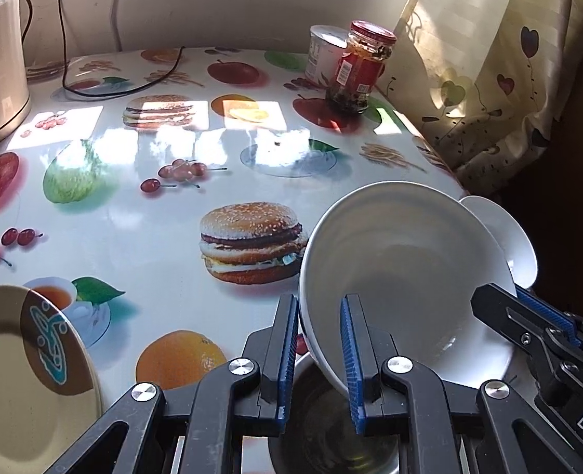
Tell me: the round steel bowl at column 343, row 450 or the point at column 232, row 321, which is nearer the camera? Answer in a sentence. Between the round steel bowl at column 343, row 450 and the point at column 232, row 321, the one that comes first in depth is the round steel bowl at column 343, row 450.
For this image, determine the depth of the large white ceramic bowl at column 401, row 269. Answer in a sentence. The z-distance from the camera to the large white ceramic bowl at column 401, row 269 is 0.157 meters.
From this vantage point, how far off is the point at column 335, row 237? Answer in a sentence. From the lens, the point at column 335, row 237 is about 0.137 meters away.
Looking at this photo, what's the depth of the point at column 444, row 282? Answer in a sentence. The distance from the camera to the point at column 444, row 282 comes out to 0.155 meters.
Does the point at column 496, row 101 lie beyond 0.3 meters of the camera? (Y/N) Y
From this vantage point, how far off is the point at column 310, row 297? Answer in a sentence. The point at column 310, row 297 is at a depth of 0.125 meters.
